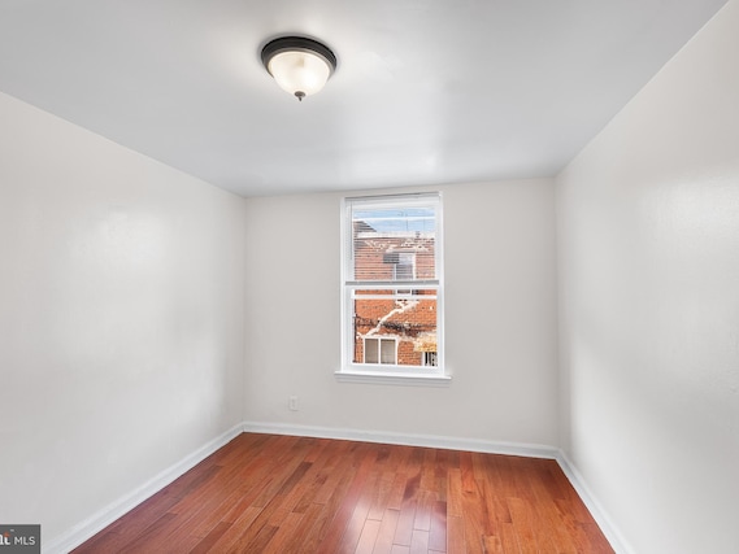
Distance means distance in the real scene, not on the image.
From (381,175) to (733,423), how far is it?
8.50 feet

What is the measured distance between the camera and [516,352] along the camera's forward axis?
3.31m

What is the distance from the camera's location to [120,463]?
95.3 inches

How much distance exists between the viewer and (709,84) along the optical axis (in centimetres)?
133

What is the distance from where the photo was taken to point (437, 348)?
3.56 metres

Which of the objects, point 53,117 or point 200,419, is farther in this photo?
point 200,419

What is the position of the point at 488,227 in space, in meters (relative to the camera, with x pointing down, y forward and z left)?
(-0.44, 3.38, -1.06)

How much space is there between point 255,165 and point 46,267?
4.82 ft

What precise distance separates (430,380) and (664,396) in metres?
1.97

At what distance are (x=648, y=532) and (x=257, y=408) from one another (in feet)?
10.5

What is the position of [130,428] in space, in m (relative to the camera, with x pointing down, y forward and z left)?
(1.01, 2.51, 1.60)

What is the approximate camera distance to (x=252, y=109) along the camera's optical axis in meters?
1.97

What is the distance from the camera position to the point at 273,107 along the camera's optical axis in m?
1.94

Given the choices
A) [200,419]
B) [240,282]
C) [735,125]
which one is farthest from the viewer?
[240,282]

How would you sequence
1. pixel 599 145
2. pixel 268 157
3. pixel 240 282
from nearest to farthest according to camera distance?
pixel 599 145 < pixel 268 157 < pixel 240 282

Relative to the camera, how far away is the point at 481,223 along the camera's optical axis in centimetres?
340

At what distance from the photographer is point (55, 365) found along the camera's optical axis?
2026mm

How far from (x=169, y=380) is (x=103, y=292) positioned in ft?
2.93

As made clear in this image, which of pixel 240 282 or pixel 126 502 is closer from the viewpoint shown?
pixel 126 502

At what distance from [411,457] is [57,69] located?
3365 mm

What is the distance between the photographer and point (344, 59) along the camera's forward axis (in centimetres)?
152

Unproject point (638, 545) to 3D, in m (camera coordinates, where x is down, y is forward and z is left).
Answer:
(1.32, 1.87, -1.32)

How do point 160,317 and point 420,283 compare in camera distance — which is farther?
point 420,283
